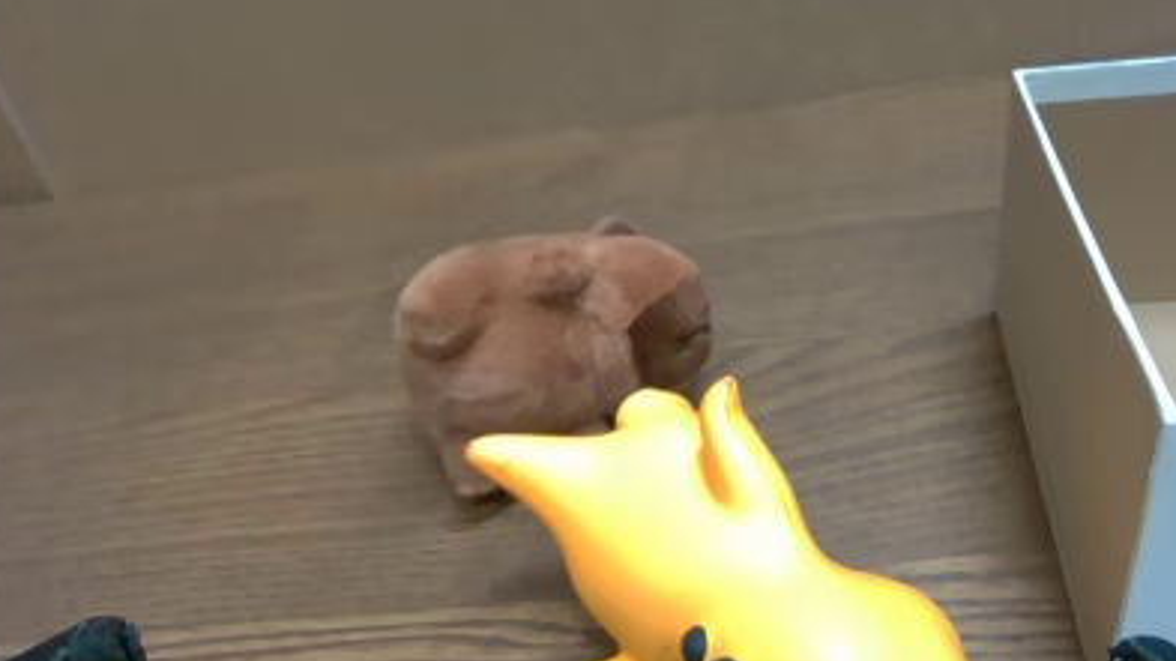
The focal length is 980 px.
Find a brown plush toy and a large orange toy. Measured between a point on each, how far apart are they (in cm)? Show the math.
Brown plush toy: at (552, 321), depth ≈ 32.7 cm
Large orange toy: at (791, 653), depth ≈ 20.4 cm
Gap in the image plane ≈ 9.3 cm
Depth gap = 32.7 − 20.4 = 12.3 cm
Straight-line distance = √(gap in the image plane² + depth gap²) = √(9.3² + 12.3²) = 15.4 cm
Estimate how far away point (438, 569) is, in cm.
32.5
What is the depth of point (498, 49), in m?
0.590
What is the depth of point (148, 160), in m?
0.642
